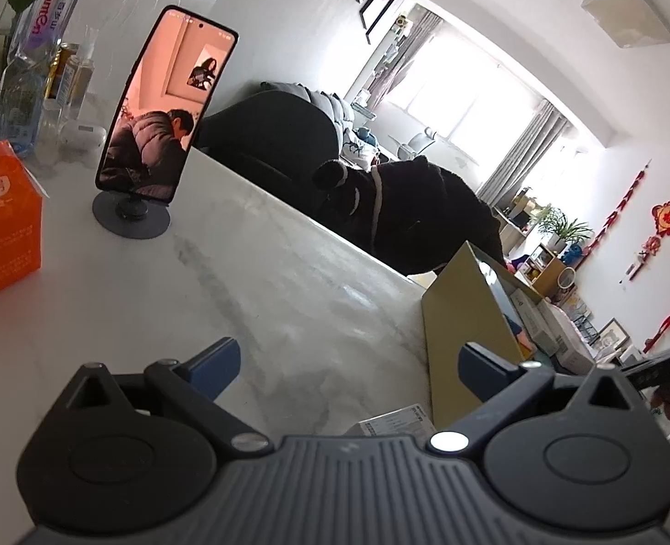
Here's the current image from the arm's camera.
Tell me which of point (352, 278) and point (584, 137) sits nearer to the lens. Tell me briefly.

Depth-wise, of point (352, 278) and point (584, 137), the nearer is point (352, 278).

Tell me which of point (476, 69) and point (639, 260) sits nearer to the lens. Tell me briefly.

Depth-wise, of point (476, 69) and point (639, 260), the nearer is point (639, 260).

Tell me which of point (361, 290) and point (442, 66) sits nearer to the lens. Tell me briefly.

Depth-wise, of point (361, 290) and point (442, 66), the nearer is point (361, 290).

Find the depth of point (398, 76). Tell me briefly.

Point (398, 76) appears at a camera distance of 12.7 feet.

